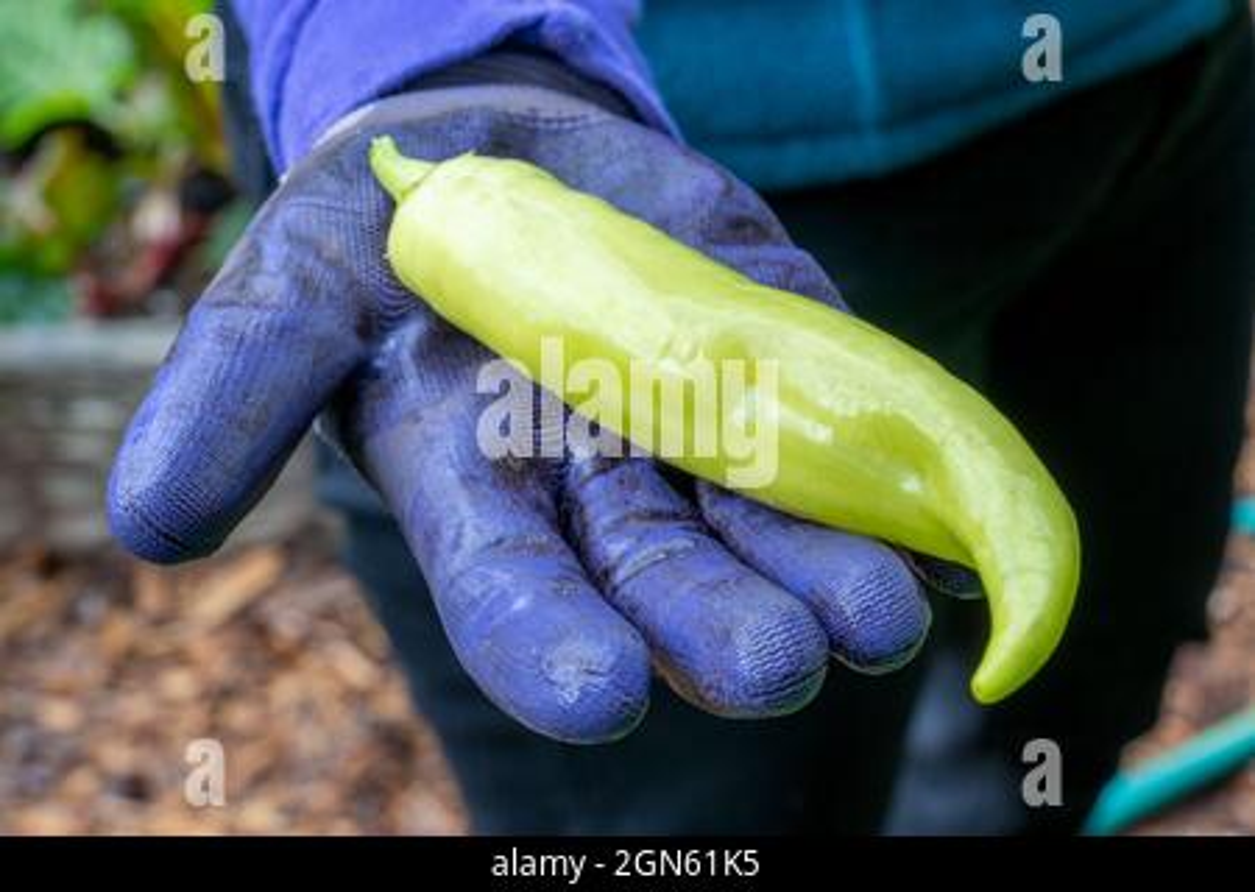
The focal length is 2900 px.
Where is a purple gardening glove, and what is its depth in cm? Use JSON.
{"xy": [478, 517], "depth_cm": 57.8}
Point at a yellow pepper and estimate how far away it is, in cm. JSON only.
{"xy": [824, 388], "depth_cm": 59.9}
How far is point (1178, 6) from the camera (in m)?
0.733
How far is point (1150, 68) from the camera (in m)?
0.747
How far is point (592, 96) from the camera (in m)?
0.667
